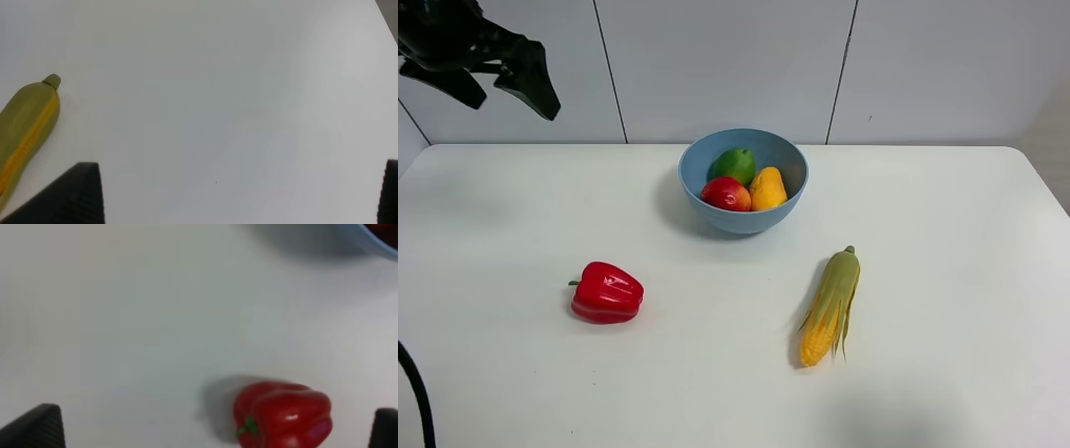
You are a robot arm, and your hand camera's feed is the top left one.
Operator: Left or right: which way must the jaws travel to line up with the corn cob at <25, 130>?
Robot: Should be left.
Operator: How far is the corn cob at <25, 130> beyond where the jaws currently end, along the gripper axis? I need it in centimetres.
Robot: 28.0 cm or so.
